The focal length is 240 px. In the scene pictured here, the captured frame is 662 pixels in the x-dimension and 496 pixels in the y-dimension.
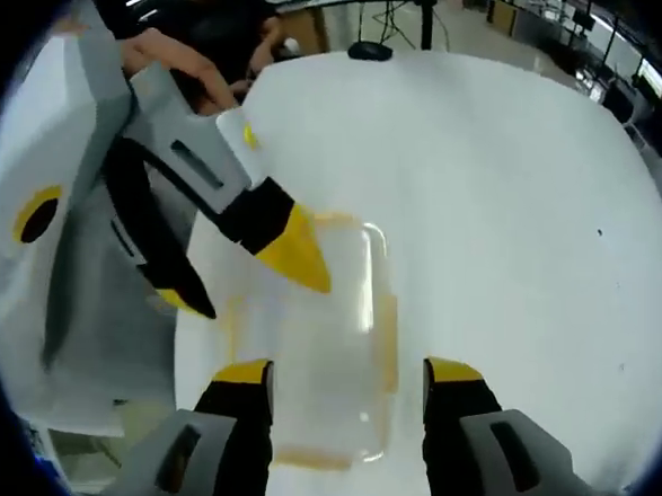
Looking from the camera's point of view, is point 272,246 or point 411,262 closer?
point 272,246

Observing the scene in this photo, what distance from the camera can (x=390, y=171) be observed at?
0.263 metres

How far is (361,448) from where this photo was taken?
6.40 inches

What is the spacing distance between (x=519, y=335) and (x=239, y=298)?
0.293 meters

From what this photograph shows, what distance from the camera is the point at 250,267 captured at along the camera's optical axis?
249 millimetres

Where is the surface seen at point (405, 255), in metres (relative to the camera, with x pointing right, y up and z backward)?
(0.072, -0.007, -0.224)

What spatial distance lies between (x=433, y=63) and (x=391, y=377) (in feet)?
1.848

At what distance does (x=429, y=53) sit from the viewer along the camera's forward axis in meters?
0.385

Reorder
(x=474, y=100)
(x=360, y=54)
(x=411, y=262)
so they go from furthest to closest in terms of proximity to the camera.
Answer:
(x=360, y=54) > (x=474, y=100) > (x=411, y=262)

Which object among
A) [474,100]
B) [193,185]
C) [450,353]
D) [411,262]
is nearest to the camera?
[193,185]

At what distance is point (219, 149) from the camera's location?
65 millimetres

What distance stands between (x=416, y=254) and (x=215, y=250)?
22.7 centimetres

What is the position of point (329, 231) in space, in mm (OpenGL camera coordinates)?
(-1, 17, -248)

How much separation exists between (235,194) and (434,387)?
100 mm

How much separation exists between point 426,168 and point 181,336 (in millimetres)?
359

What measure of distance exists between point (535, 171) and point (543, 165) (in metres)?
0.032

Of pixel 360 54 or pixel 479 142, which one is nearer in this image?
pixel 479 142

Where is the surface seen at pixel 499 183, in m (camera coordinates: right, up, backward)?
(0.207, 0.081, -0.234)

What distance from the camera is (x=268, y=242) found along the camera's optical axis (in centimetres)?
8.6

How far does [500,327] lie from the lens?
0.179 meters

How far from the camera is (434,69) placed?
0.350 metres

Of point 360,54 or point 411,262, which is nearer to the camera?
point 411,262

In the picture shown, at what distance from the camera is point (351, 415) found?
178 mm
